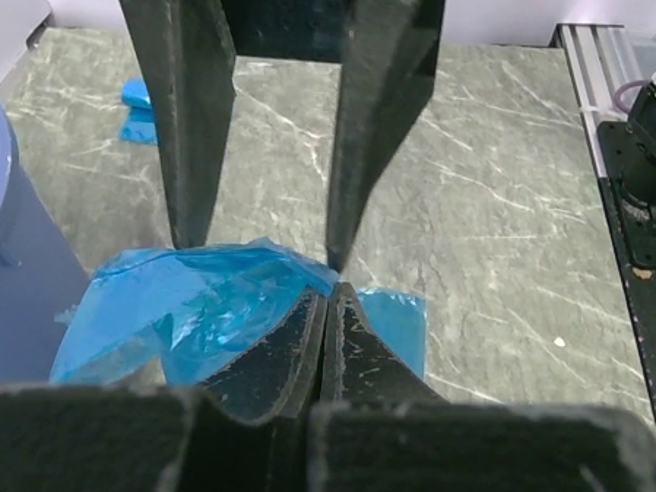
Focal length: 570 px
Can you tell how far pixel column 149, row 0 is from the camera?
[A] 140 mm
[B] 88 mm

A

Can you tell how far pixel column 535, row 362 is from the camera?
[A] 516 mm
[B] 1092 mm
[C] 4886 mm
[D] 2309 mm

A

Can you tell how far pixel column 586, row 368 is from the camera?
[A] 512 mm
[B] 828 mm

A

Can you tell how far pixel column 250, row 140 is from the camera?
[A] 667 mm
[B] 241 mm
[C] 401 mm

A

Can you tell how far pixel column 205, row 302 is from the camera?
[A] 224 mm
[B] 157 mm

B

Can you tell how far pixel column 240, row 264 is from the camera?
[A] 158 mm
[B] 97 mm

A

